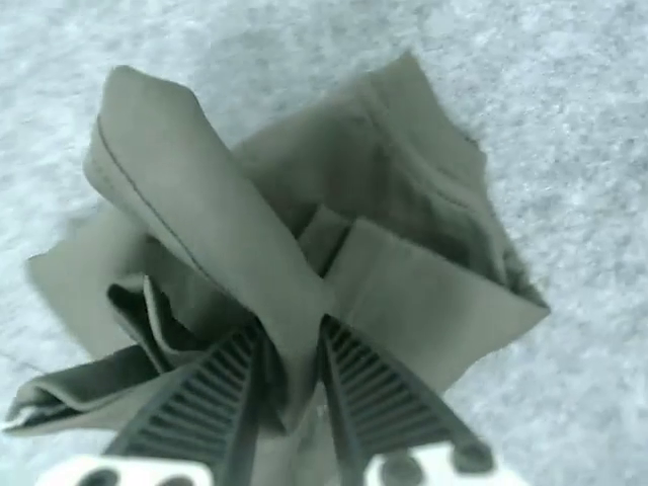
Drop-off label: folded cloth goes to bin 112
Q1. The dark olive-green cotton shirt at x=404, y=203 from point x=570, y=332, distance?
A1. 9.6 cm

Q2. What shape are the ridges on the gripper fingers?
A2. Straight, parallel bars

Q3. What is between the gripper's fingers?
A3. A fold of green cloth

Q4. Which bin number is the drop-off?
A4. Bin 112

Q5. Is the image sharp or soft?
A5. Soft and slightly blurry

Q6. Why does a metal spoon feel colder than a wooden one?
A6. Metal conducts heat away from your hand faster than wood does.

